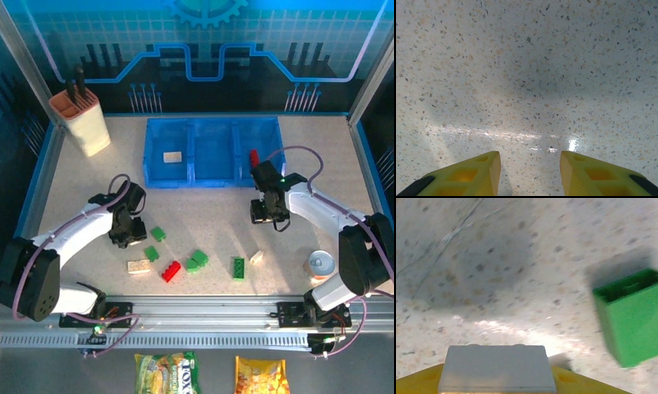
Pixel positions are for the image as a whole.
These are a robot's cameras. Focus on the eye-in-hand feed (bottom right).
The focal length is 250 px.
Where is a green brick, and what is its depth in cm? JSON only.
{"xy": [637, 317], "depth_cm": 11.1}
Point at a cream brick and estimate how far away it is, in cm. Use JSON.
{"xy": [497, 370], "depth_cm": 7.5}
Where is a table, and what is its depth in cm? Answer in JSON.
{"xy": [417, 230], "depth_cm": 10.4}
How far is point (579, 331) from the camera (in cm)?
12.8
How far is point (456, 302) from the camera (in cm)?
11.7
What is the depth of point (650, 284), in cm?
11.1
